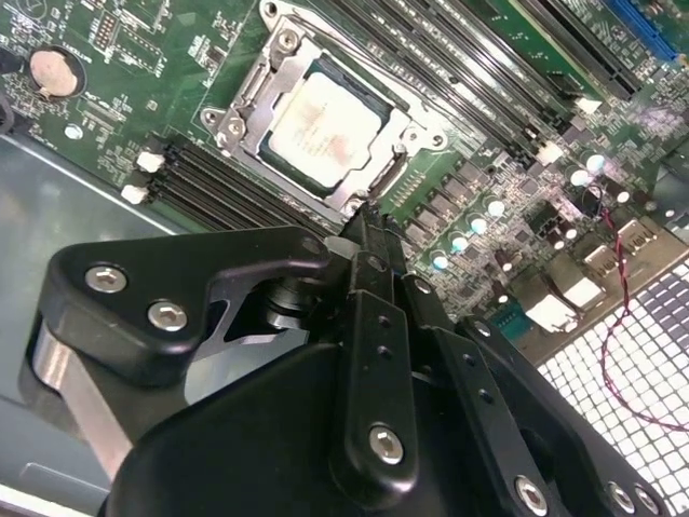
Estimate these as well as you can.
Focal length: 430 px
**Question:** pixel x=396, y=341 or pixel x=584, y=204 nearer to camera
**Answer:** Pixel x=396, y=341.

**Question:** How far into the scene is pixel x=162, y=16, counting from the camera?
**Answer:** 18.1cm.

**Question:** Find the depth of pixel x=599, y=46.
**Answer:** 17.5cm.

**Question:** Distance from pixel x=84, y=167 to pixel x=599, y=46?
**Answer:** 24.7cm.

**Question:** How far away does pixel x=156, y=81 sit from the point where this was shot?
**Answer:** 19.5cm.

